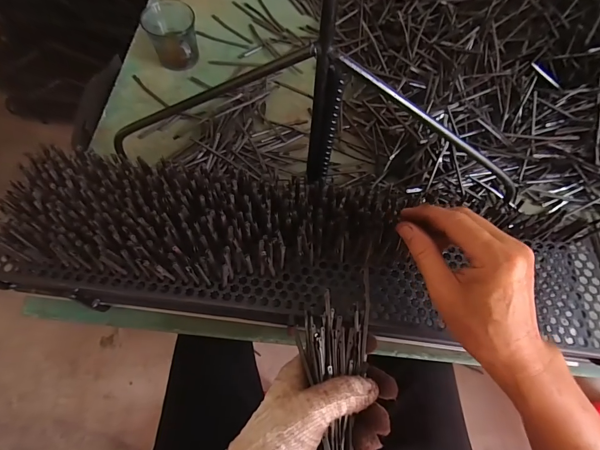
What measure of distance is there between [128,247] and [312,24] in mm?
514

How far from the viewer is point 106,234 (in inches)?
11.55

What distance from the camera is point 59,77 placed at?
44.17 inches

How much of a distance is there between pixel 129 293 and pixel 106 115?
322 mm

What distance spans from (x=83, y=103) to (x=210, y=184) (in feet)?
0.964

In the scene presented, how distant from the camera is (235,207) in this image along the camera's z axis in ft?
1.032

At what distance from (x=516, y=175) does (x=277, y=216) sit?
36.4cm

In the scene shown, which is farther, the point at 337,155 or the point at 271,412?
the point at 337,155

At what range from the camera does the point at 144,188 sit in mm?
316

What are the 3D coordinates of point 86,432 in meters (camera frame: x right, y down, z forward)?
(-0.551, 0.536, 0.836)

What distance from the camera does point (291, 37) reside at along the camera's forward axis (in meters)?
0.582

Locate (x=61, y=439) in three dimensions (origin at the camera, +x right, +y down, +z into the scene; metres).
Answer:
(-0.607, 0.546, 0.823)

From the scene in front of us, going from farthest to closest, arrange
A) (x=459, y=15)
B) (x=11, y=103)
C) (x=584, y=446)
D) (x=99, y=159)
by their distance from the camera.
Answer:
(x=11, y=103)
(x=459, y=15)
(x=99, y=159)
(x=584, y=446)

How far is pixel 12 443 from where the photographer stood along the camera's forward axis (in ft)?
2.603

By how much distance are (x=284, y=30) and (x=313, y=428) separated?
604mm

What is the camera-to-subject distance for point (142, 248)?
294 mm

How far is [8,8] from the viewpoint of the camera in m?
0.944

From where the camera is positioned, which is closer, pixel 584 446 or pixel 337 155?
pixel 584 446

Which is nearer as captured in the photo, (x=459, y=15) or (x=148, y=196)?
(x=148, y=196)

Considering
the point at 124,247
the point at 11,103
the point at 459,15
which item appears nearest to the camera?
the point at 124,247

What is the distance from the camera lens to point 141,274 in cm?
31.5

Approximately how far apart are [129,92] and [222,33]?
18.7cm

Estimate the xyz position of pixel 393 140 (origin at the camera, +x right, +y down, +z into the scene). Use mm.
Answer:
(135, -122, 485)
